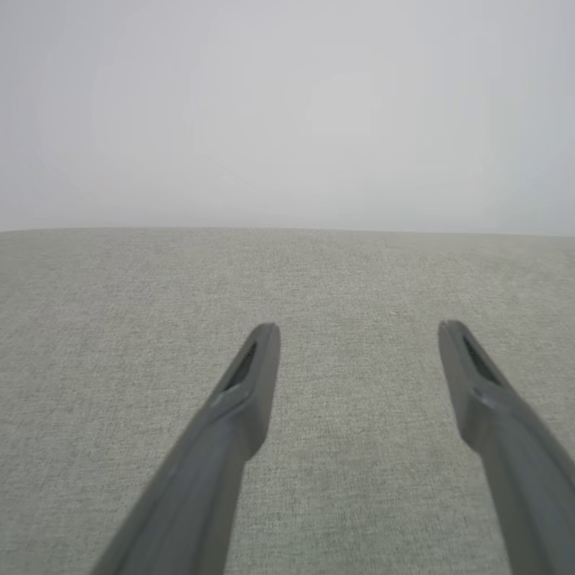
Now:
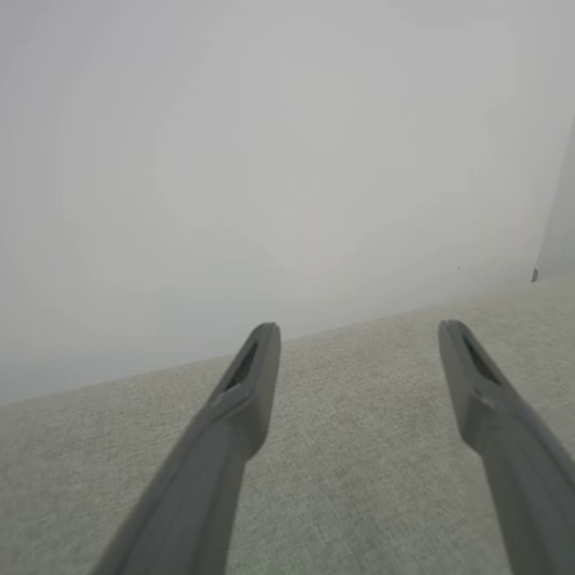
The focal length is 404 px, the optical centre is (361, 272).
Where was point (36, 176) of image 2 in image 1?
[298, 99]
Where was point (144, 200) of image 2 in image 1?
[349, 123]
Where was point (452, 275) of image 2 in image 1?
[549, 223]
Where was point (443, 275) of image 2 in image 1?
[541, 221]
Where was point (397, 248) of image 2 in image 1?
[507, 190]
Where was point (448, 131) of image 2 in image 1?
[570, 104]
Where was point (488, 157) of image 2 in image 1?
out of view
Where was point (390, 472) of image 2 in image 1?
[463, 271]
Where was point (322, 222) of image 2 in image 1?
[455, 159]
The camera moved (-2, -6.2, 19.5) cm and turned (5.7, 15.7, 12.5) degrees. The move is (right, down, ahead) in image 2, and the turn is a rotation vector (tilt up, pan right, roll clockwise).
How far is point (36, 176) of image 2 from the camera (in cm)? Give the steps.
Same point in image 1: (298, 99)
Lens distortion: too large to triangulate
Depth by eye ≈ 28.5 cm
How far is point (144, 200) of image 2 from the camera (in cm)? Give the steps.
Same point in image 1: (349, 123)
Lens distortion: small
Without the rotation = (349, 123) rotated by (-5.7, -15.7, -12.5) degrees = (208, 179)
Shift in x = 208 - 144 = 64 px
Pixels from centre = 208 - 361 = -153 px
Depth = (focal length · move right - pixels from centre · move ahead) / shift = (404 · (-2) - (-153) · 19.5) / 64 = (-808 - (-2983.5)) / 64 = 2175.5 / 64 = 34.0 cm
